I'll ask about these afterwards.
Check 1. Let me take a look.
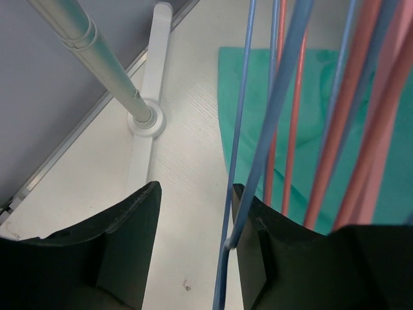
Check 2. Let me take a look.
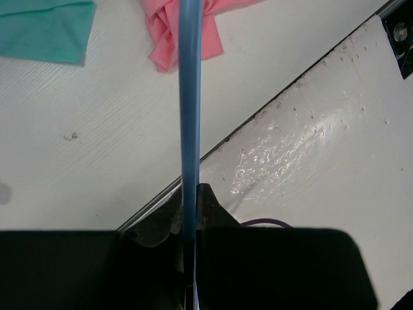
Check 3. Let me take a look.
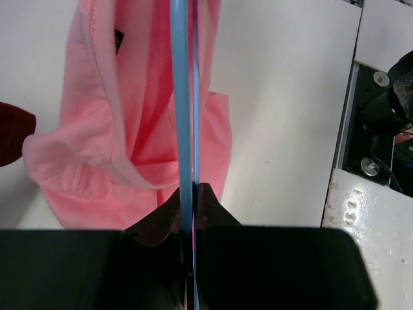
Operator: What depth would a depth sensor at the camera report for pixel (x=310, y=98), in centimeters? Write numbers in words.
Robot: forty centimetres
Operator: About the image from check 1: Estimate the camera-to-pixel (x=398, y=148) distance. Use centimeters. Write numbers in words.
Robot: thirty-seven centimetres
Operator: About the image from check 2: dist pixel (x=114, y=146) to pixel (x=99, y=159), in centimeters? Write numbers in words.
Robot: three centimetres
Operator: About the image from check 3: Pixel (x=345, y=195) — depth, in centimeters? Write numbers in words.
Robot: thirty-five centimetres
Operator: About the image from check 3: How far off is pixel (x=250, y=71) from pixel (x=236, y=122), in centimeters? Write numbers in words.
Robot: nine centimetres
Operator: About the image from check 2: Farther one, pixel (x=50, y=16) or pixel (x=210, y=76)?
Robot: pixel (x=210, y=76)
